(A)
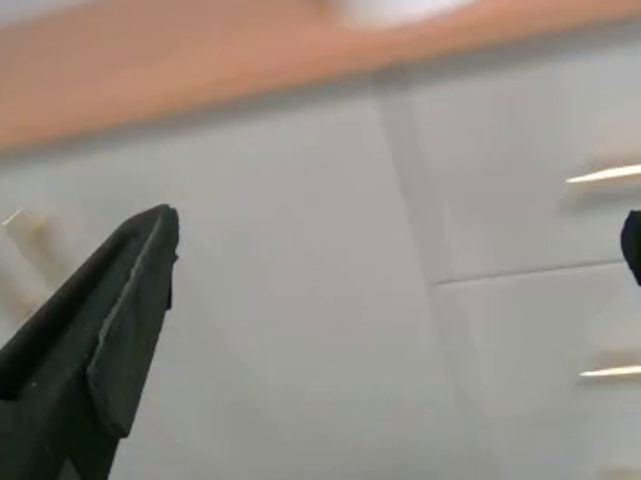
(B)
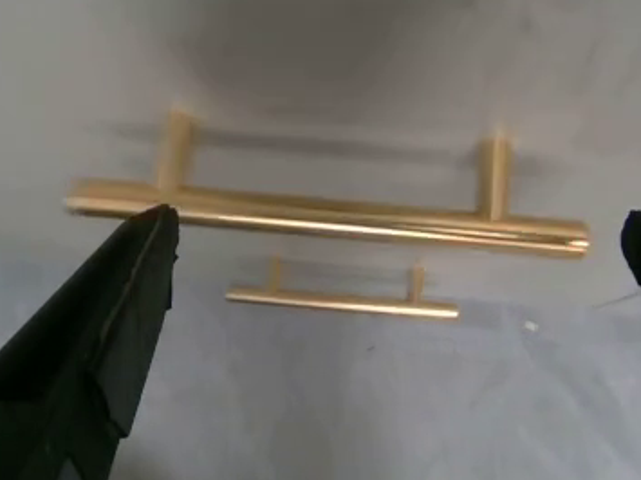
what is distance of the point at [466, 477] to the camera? 56.0 cm
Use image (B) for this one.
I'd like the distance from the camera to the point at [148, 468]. 57.9 cm
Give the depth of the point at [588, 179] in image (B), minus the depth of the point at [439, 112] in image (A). -24.2 cm
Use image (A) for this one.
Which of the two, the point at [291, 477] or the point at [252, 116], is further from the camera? the point at [291, 477]
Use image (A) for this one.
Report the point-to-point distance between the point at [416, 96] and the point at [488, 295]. 21.6 cm
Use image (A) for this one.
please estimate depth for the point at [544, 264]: 52.5 cm
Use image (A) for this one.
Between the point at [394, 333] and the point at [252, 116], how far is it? 26.8 cm
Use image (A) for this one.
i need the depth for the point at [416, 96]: 44.5 cm
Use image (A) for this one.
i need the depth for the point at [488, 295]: 55.7 cm
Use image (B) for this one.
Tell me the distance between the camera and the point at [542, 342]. 55.3 cm
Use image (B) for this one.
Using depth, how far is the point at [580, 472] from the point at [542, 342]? 13.2 cm
